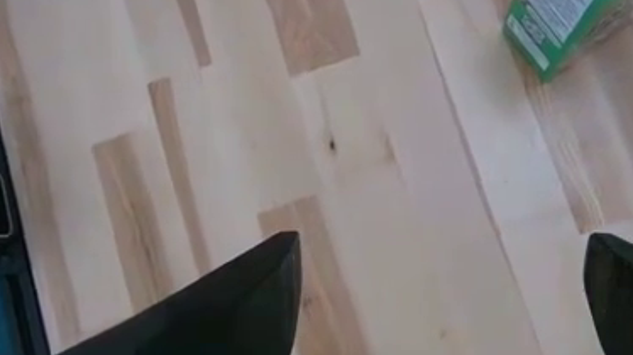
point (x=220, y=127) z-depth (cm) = 35.2
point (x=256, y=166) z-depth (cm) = 34.5
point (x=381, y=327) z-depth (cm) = 31.9
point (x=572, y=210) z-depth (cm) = 30.3
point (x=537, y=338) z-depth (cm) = 30.0
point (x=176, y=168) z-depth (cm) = 35.5
